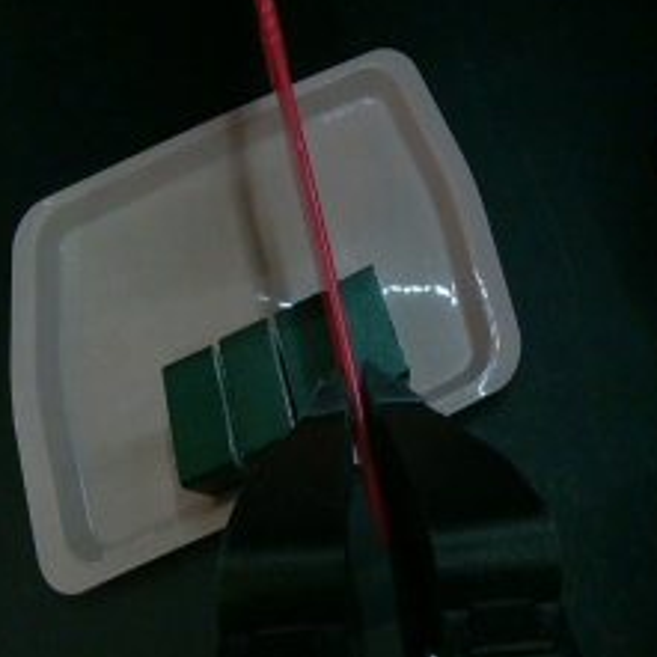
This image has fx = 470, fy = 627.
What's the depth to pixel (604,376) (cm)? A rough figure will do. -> Around 19 centimetres.
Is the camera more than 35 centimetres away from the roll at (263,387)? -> no
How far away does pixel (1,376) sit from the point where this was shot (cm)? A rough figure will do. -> That's 25 centimetres.
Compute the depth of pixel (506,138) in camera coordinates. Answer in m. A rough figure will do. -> Somewhere near 0.24 metres.
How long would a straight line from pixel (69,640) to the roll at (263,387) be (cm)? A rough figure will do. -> Roughly 12 centimetres in a straight line.
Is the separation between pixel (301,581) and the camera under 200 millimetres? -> yes
